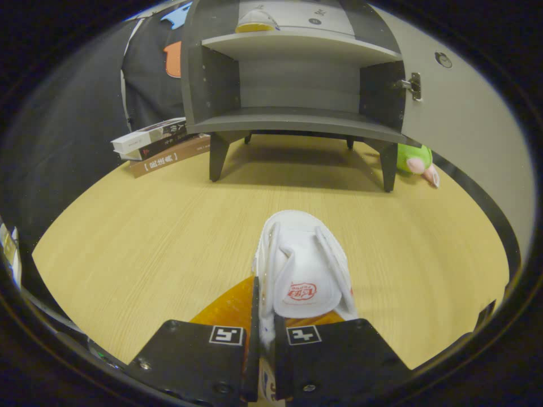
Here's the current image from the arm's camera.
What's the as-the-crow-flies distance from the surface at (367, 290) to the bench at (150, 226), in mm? 303 millimetres
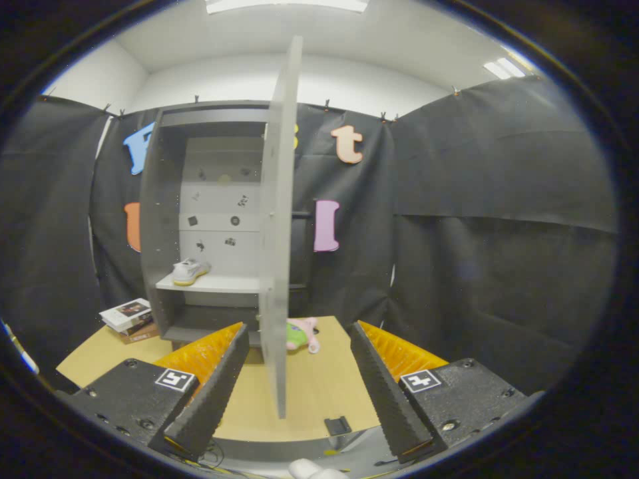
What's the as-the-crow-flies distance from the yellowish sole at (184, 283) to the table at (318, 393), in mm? 501 millimetres
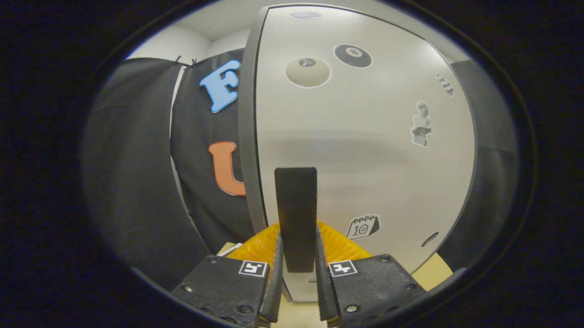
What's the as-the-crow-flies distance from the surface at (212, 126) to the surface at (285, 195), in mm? 836 millimetres
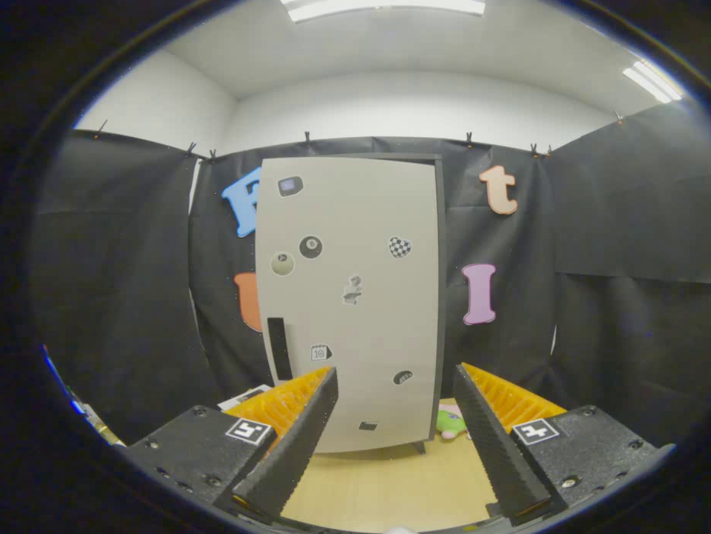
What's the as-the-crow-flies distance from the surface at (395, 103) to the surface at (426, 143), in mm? 421 millimetres
